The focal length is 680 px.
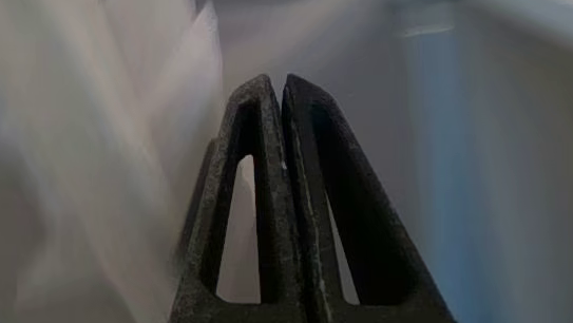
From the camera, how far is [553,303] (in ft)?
3.560

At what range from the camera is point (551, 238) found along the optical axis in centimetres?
102.1

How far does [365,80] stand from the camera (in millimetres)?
780

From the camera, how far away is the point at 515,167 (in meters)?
0.937

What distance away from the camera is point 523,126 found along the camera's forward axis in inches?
35.84

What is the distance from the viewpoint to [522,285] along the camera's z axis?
1046 mm

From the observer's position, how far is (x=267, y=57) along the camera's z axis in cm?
73.4
